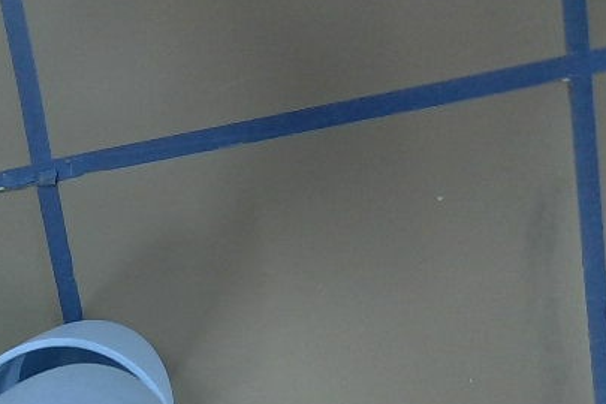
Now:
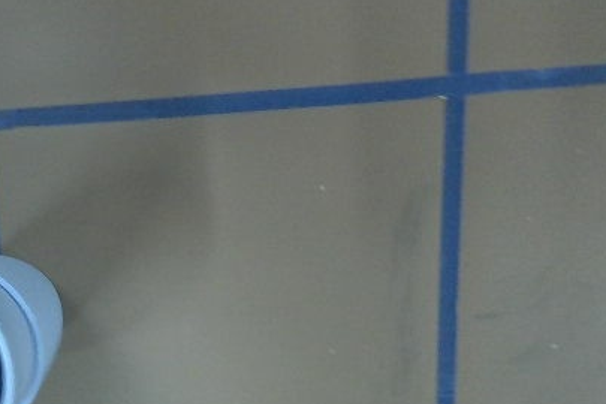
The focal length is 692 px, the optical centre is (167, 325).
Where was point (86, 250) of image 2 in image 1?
[178, 301]
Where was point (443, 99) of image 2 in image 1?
[567, 82]
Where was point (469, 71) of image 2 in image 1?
[592, 47]
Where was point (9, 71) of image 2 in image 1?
[73, 113]
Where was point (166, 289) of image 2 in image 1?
[274, 333]
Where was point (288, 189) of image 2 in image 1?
[400, 204]
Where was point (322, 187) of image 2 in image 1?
[440, 197]
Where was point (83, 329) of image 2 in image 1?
[183, 390]
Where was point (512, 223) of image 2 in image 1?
out of view
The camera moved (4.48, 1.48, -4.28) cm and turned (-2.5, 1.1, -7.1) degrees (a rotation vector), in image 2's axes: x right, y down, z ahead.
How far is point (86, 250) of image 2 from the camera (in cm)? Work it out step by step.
In image 1: (178, 301)
Lens distortion: small
With the camera's turn undone = (178, 301) rotated by (2.5, -1.1, 7.1) degrees = (170, 272)
Parallax in x = 170 - 86 = 84 px
Pixels from centre = 170 - 167 = 3 px
Depth = (focal length × move right - pixels from centre × move ahead) / parallax = (692 × 4.48 - 3 × (-4.28)) / 84 = (3100.16 - (-12.84)) / 84 = 3113 / 84 = 37.1 cm
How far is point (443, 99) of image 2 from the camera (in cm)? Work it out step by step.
In image 1: (567, 82)
Lens distortion: small
With the camera's turn undone = (567, 82) rotated by (2.5, -1.1, 7.1) degrees = (584, 102)
Parallax in x = 584 - 443 = 141 px
Pixels from centre = 584 - 167 = 417 px
Depth = (focal length × move right - pixels from centre × move ahead) / parallax = (692 × 4.48 - 417 × (-4.28)) / 141 = (3100.16 - (-1784.76)) / 141 = 4884.92 / 141 = 34.6 cm
